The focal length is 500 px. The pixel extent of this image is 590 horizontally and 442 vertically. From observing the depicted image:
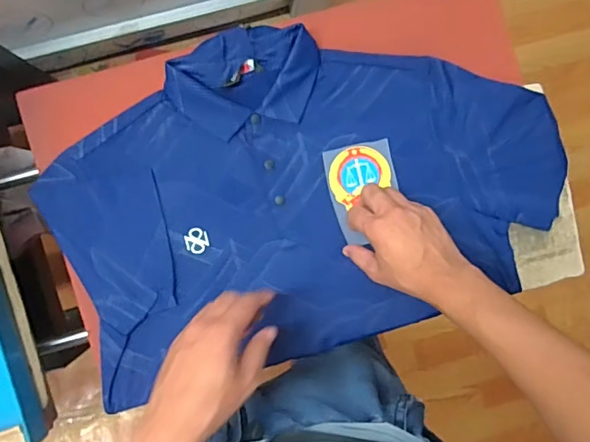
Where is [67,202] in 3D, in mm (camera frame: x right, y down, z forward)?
(-271, -22, 601)

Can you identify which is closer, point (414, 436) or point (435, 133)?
point (414, 436)

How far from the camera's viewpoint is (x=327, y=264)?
623 mm

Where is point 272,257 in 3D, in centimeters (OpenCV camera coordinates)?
(-2.8, 4.5, 62.6)

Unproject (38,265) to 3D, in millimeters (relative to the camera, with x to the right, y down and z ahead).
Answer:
(-401, 70, 789)

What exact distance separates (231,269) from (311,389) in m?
0.176

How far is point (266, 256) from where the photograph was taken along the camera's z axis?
62.6 centimetres

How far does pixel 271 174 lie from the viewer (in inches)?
24.34

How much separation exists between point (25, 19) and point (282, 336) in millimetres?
935

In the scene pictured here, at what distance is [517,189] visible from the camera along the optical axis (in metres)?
0.621

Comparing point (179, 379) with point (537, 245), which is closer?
point (179, 379)

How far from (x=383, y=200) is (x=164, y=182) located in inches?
10.46

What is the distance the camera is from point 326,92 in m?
0.621

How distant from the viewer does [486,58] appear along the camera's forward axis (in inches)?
25.29

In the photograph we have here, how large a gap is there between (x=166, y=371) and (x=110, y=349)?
0.679 ft

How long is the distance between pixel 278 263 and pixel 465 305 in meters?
0.237

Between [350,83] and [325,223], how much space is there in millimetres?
177

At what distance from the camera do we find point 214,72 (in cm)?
59.8

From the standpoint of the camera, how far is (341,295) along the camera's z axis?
62.1 centimetres

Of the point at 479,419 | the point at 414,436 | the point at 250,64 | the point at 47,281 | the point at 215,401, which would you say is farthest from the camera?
the point at 479,419

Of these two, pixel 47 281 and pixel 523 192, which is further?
pixel 47 281

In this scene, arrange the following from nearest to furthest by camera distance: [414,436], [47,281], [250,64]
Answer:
[414,436], [250,64], [47,281]

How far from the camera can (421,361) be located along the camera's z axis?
1436mm
